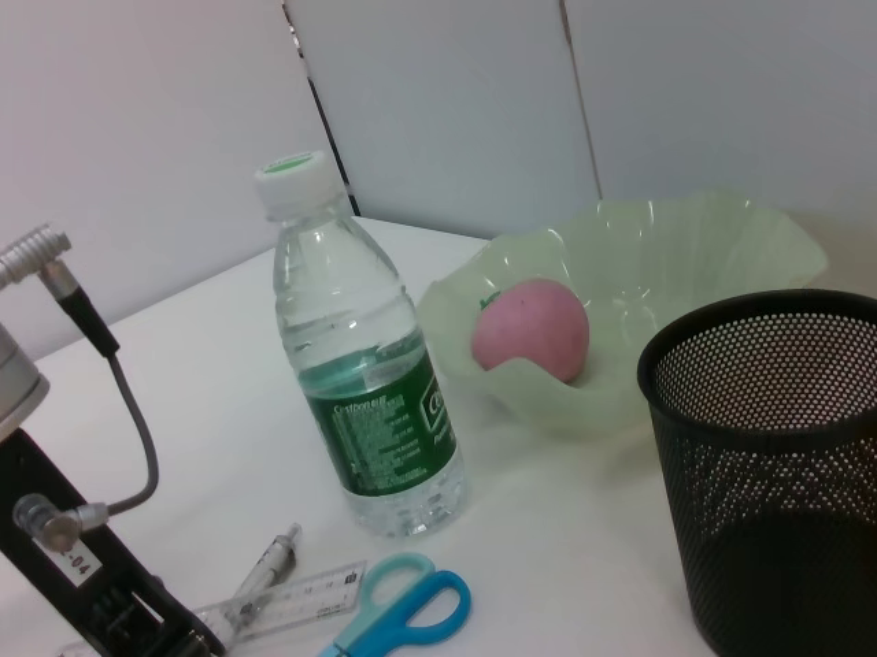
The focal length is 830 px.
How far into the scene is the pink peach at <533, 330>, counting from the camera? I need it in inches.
17.1 inches, roughly.
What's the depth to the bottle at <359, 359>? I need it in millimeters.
348 millimeters or so.
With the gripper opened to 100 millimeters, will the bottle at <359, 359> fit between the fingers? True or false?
True.
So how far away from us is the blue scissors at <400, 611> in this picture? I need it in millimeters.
Maybe 341 millimeters.
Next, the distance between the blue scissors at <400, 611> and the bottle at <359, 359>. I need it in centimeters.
That's roughly 10.4 centimeters.
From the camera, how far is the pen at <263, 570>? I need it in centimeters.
Roughly 38.1 centimeters.
